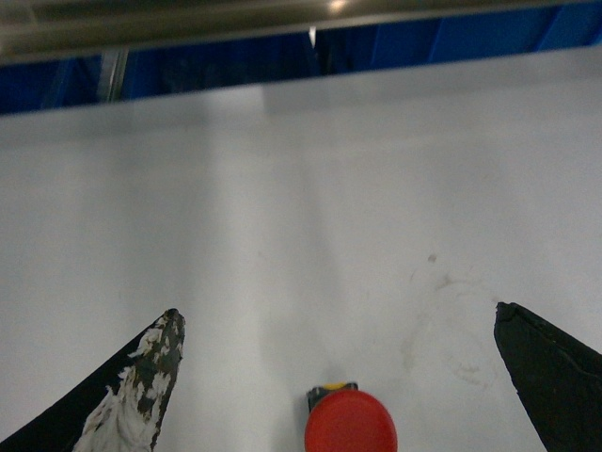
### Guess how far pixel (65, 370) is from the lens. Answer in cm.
23.1 centimetres

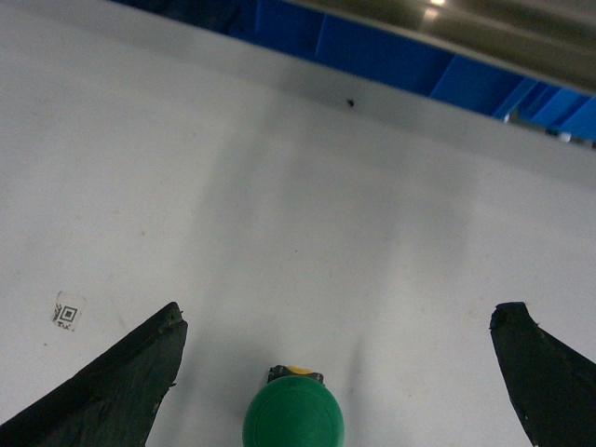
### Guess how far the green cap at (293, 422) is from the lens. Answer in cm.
13.9 centimetres

